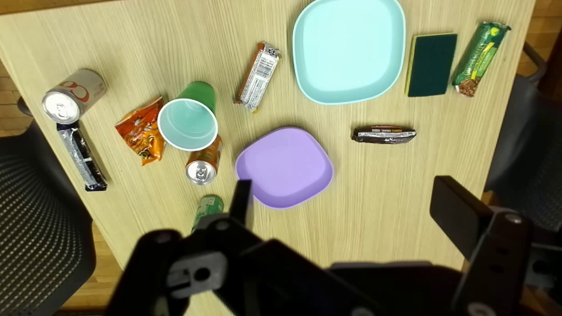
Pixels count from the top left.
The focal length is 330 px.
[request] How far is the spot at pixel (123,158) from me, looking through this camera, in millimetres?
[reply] About 686 millimetres.
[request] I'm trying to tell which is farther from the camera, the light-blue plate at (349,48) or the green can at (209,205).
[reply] The green can.
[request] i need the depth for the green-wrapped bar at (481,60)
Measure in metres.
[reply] About 0.581 metres.
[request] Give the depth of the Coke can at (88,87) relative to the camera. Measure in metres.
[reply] About 0.544 metres.
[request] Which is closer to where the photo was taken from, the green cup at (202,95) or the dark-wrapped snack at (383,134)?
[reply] The green cup.
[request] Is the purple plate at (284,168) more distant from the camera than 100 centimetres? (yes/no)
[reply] No.
